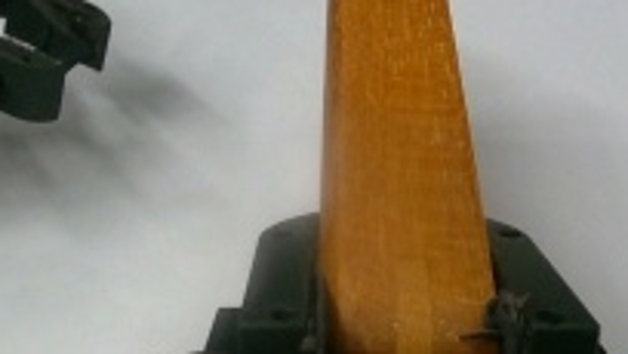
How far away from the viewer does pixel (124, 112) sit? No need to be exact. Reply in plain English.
The camera is separated from pixel (124, 112) by 33 centimetres.

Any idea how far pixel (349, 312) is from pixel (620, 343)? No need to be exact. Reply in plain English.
distance from pixel (349, 312) to pixel (620, 343) is roughly 15 centimetres

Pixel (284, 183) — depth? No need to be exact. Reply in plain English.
In this image, the depth of pixel (284, 183) is roughly 27 centimetres.

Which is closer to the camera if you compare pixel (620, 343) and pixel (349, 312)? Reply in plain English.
The nearer to the camera, of pixel (620, 343) and pixel (349, 312), is pixel (349, 312).

